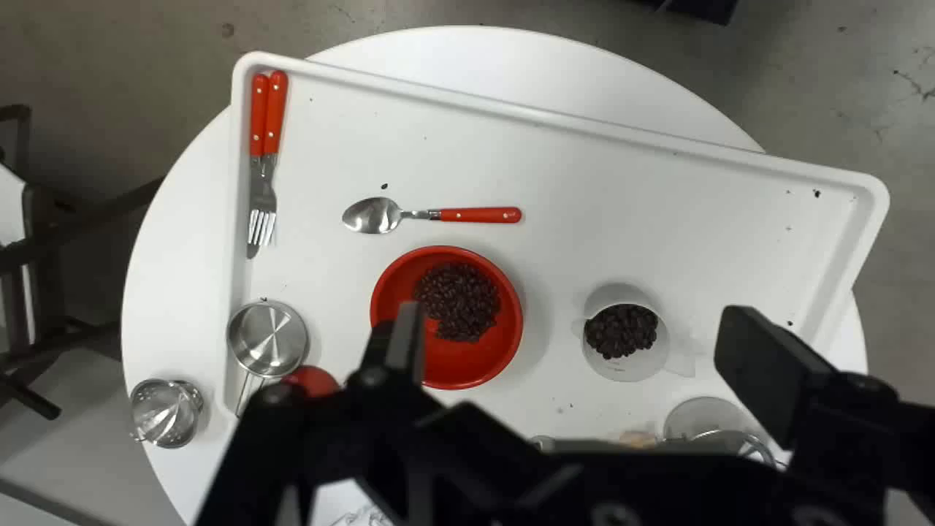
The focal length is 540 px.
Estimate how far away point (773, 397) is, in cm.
13.3
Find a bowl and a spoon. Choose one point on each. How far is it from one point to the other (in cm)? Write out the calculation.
Bowl: pixel (462, 364), depth ~ 63.2 cm
Spoon: pixel (375, 214), depth ~ 61.8 cm
Difference in the image plane ~ 20.2 cm
Depth difference = 63.2 - 61.8 = 1.4 cm
Straight-line distance = sqrt(difference in the image plane**2 + depth difference**2) = sqrt(20.2**2 + 1.4**2) = 20.2 cm
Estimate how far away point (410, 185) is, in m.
0.60
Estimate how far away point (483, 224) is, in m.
0.59
